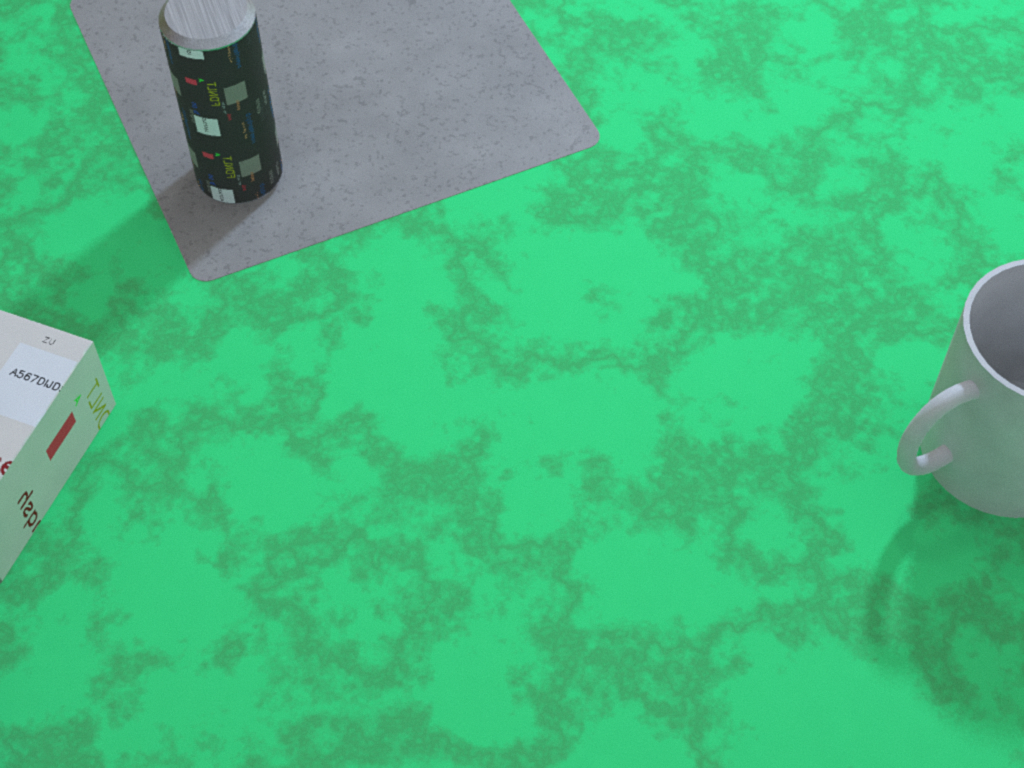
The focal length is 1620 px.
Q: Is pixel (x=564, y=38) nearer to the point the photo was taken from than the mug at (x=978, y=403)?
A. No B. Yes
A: A. No
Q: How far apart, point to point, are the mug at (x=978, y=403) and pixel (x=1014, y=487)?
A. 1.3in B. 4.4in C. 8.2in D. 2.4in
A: D. 2.4in
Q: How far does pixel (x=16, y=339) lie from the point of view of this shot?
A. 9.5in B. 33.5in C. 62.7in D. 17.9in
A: B. 33.5in
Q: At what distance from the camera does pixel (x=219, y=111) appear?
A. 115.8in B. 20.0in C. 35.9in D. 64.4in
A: C. 35.9in
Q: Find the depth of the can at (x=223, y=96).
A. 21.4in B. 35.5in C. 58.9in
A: B. 35.5in
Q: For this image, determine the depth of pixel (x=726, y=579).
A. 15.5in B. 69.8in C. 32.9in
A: C. 32.9in
